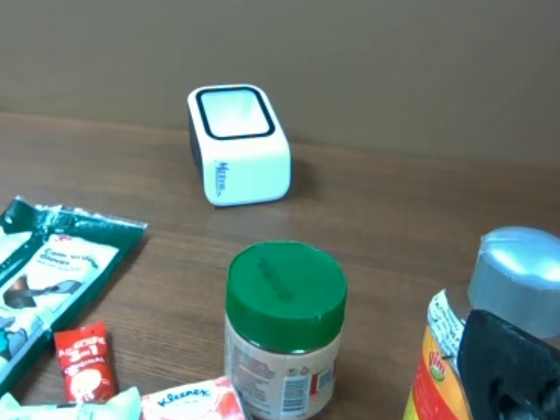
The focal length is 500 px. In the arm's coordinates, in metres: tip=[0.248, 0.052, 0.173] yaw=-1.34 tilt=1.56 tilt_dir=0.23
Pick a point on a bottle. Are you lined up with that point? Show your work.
Bottle: at (530, 283)
Going straight down, the gripper lands: below the picture
Error right in the picture: about 0.107 m
Error up in the picture: about 0.064 m
Picture right, in the arm's axes = (cos(yaw), sin(yaw)) = (cos(-1.34), sin(-1.34)) = (0.229, -0.973)
Picture up, in the arm's axes = (-sin(yaw), cos(yaw)) = (0.973, 0.229)
Move = error right * picture right + error up * picture up = 0.107 * (0.229, -0.973) + 0.064 * (0.973, 0.229) = (0.087, -0.089) m
New position = tip + move = (0.248, 0.052) + (0.087, -0.089) = (0.335, -0.037) m
Distance to move = sqrt(0.087^2 + (-0.089)^2) = 0.124 m
Lined up (within 0.02 m)? 0.124 >= 0.02, so no
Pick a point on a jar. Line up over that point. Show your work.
Jar: at (286, 327)
Going straight down, the gripper lands: below the picture
Error right in the picture: about 0.033 m
Error up in the picture: about 0.114 m
Picture right, in the arm's axes = (cos(yaw), sin(yaw)) = (cos(-1.34), sin(-1.34)) = (0.229, -0.973)
Picture up, in the arm's axes = (-sin(yaw), cos(yaw)) = (0.973, 0.229)
Move = error right * picture right + error up * picture up = 0.033 * (0.229, -0.973) + 0.114 * (0.973, 0.229) = (0.118, -0.006) m
New position = tip + move = (0.248, 0.052) + (0.118, -0.006) = (0.366, 0.046) m
Distance to move = sqrt(0.118^2 + (-0.006)^2) = 0.118 m
Already lined up (within 0.02 m)? 0.118 >= 0.02, so no
